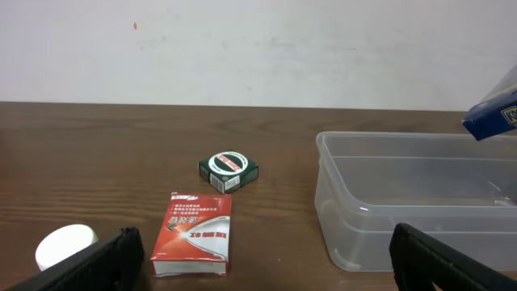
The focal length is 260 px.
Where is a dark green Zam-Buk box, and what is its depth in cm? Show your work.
Pixel: (229, 170)
Edge pixels: (208, 180), (250, 159)
Size in pixels = sqrt((250 - 208)^2 + (180 - 159)^2) = 47 px
Actual size: about 6.6 cm
Distance = focal length * actual size / size in pixels = 260 * 6.6 / 47 = 36.5 cm
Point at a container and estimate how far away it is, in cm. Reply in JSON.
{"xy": [430, 181], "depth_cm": 34.8}
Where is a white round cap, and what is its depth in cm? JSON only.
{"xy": [74, 237], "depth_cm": 16.5}
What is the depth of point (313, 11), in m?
0.52
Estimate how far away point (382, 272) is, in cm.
26.9
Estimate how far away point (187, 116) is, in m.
0.56
